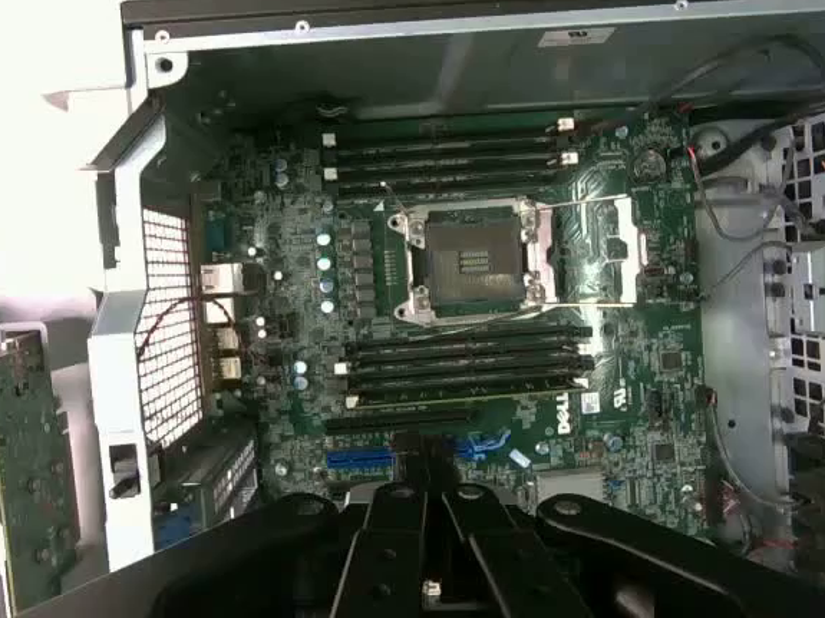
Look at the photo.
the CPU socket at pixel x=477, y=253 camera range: 35.0 cm
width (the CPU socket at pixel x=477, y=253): 8.6 cm
